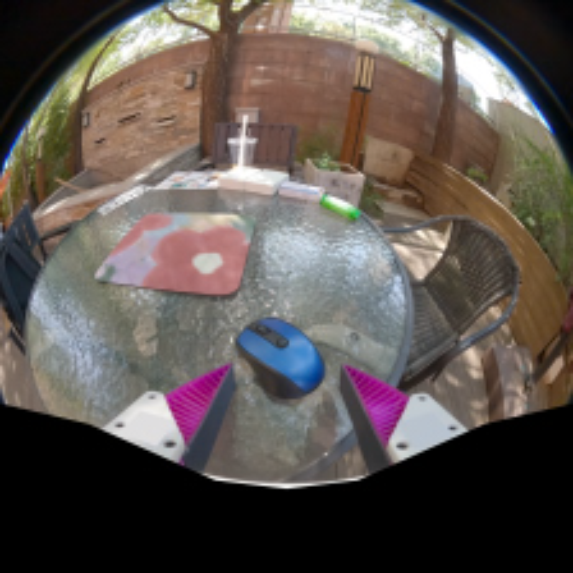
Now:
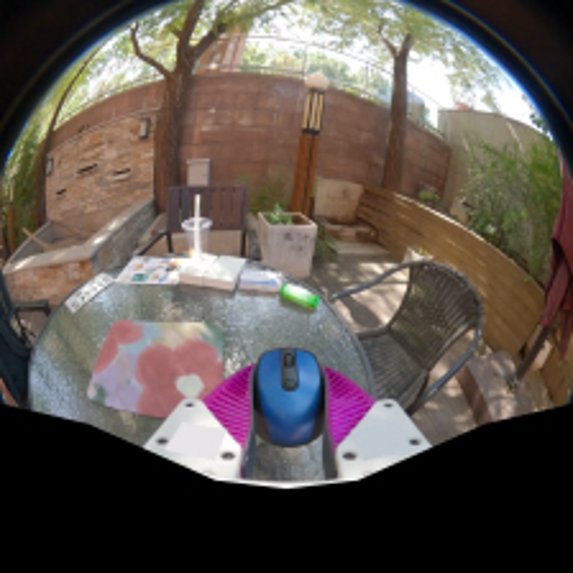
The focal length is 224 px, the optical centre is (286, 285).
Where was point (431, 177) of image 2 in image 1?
[480, 158]
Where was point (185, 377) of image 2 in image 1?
[205, 255]
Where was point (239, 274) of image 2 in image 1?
[280, 182]
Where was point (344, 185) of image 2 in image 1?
[394, 148]
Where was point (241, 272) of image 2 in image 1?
[283, 181]
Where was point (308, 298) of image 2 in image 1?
[348, 208]
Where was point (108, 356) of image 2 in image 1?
[130, 241]
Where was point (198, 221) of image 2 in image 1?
[244, 138]
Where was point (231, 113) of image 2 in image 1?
[281, 69]
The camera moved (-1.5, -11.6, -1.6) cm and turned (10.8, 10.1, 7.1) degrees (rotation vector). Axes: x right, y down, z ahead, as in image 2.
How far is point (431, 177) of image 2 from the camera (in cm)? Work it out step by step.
Same point in image 1: (480, 158)
Lens distortion: too large to triangulate
Depth ≈ 368.2 cm
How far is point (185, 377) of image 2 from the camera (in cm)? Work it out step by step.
Same point in image 1: (205, 255)
Lens distortion: too large to triangulate
Depth ≈ 31.2 cm
